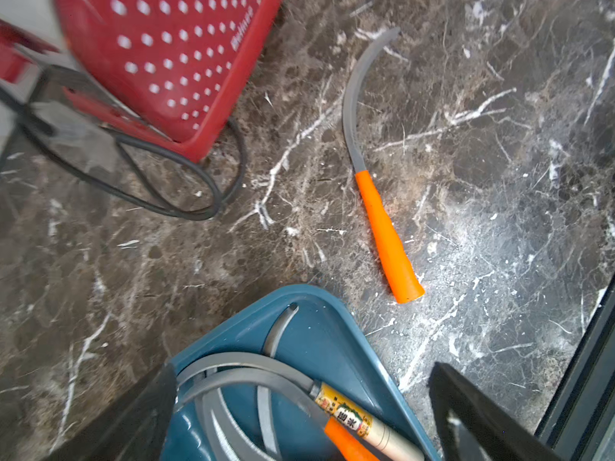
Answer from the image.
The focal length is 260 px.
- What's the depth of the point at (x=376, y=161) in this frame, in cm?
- 30.3 cm, roughly.
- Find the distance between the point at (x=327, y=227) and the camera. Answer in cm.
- Approximately 30.4 cm.
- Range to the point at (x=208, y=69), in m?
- It's roughly 0.239 m from the lens.
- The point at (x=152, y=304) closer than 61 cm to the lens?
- Yep.
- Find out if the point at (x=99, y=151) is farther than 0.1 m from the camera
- Yep.
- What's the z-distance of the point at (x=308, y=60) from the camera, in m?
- 0.308 m from the camera.
